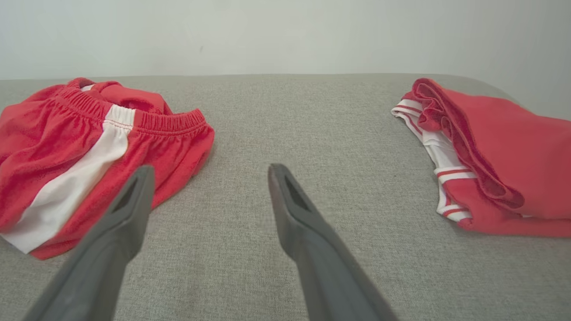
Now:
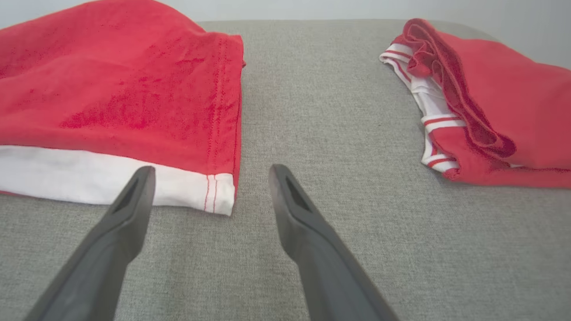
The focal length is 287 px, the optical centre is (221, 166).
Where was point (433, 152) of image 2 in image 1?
[447, 202]
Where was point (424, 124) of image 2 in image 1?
[437, 175]
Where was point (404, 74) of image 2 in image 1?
[415, 128]
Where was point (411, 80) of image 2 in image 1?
[422, 133]
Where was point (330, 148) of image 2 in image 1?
[349, 196]
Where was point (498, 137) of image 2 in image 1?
[507, 189]
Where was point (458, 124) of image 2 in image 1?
[469, 176]
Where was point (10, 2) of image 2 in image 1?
[51, 54]
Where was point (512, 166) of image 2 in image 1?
[524, 216]
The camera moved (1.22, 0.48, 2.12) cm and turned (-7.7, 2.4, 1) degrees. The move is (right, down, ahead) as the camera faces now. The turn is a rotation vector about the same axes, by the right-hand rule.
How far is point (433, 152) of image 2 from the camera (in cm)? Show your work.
Match in image 1: (447, 202)
Lens distortion: small
With the camera's turn undone = (447, 202) rotated by (7.7, -2.4, -1) degrees = (427, 159)
Parallax in y = 159 - 152 = 7 px, too small to triangulate
Estimated depth ≈ 20.1 cm
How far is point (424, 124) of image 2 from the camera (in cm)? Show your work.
Match in image 1: (437, 175)
Lens distortion: small
With the camera's turn undone = (437, 175) rotated by (7.7, -2.4, -1) degrees = (420, 133)
Parallax in y = 133 - 124 = 9 px, too small to triangulate
Estimated depth ≈ 21.6 cm
